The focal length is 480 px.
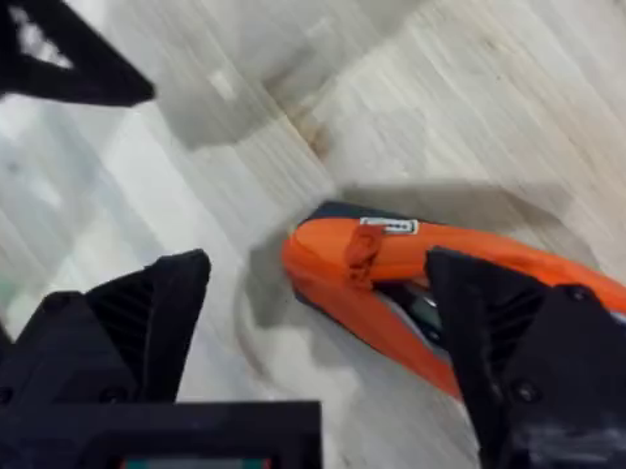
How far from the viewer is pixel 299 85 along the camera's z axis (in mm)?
354

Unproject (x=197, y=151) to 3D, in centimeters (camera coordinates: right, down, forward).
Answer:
(-8.9, -6.4, 36.6)

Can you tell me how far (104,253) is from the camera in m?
0.379

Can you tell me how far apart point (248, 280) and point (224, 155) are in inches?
3.84

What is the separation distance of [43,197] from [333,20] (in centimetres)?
26.7

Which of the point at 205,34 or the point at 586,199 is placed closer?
the point at 586,199

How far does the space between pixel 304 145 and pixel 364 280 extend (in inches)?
5.44

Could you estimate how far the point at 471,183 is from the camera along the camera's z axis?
342 millimetres

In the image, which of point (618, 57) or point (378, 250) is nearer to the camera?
point (378, 250)

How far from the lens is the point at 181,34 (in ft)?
1.191

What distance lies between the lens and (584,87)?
12.97 inches

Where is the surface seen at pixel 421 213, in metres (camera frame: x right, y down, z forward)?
(0.079, -0.016, 0.348)

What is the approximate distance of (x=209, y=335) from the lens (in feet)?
1.221

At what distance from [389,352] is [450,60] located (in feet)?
0.686

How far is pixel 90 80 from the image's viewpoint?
0.201 meters

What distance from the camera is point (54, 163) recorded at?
38.1 cm

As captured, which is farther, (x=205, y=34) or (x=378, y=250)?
(x=205, y=34)

